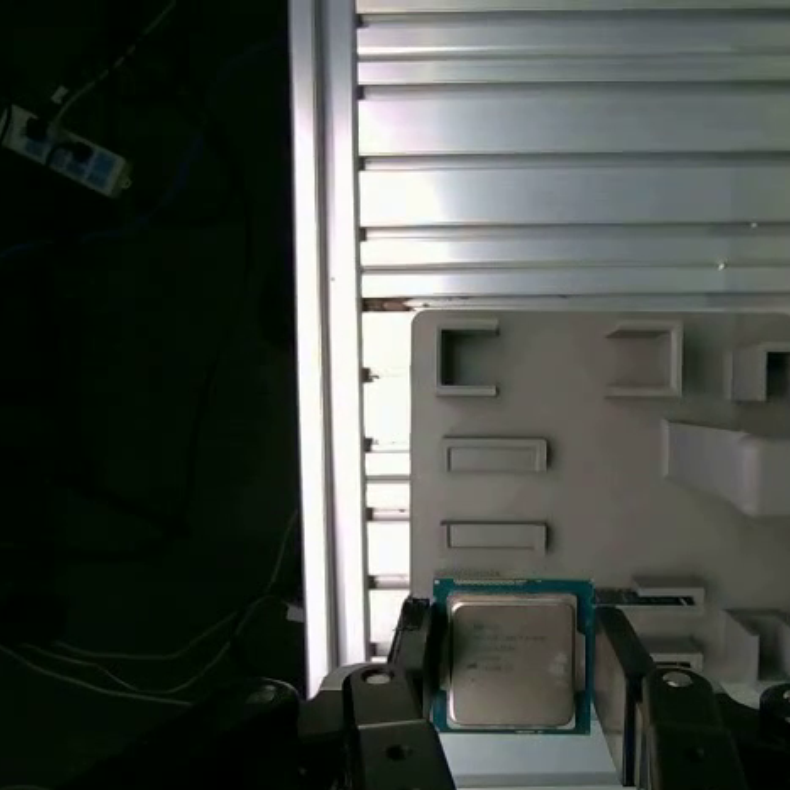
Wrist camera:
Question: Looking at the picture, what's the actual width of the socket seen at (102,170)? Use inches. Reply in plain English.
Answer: 3 inches wide.

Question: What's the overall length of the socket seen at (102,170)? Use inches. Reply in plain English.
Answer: 10 inches end to end.

